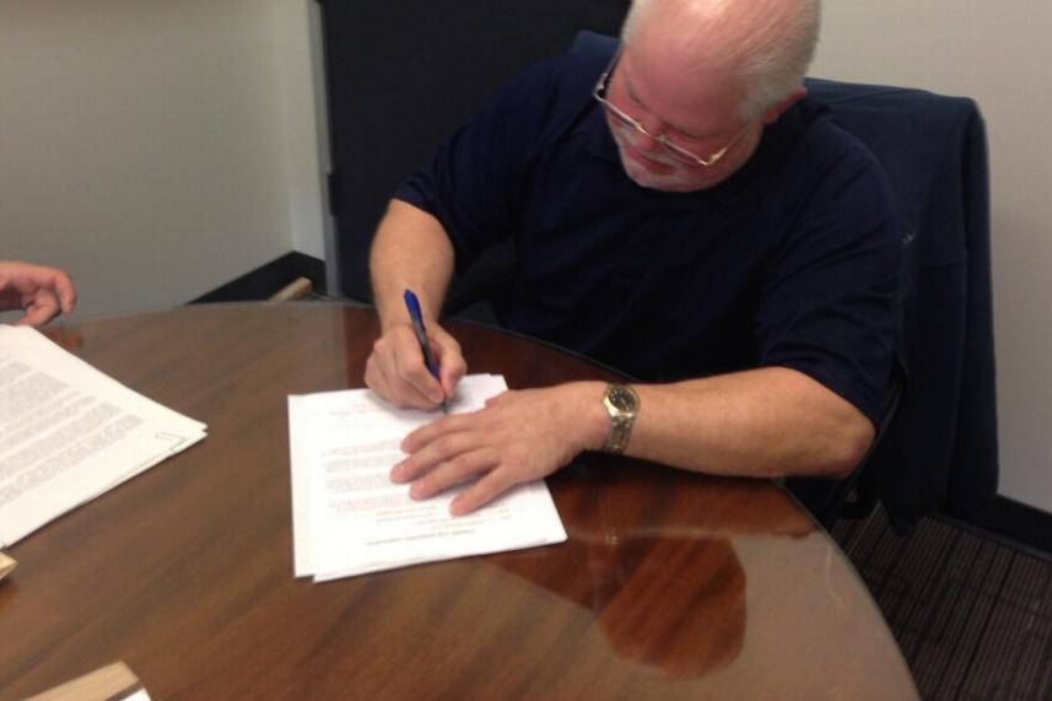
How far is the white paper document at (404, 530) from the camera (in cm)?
77.4
